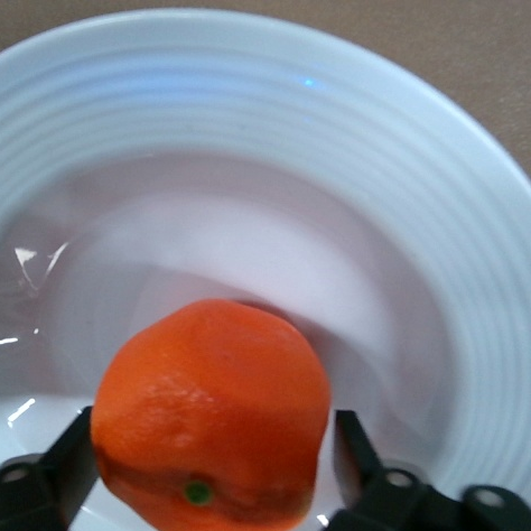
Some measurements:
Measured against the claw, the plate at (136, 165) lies left.
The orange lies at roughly 10.8 cm from the camera.
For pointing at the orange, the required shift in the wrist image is up.
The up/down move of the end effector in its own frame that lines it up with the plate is 9.8 cm up.
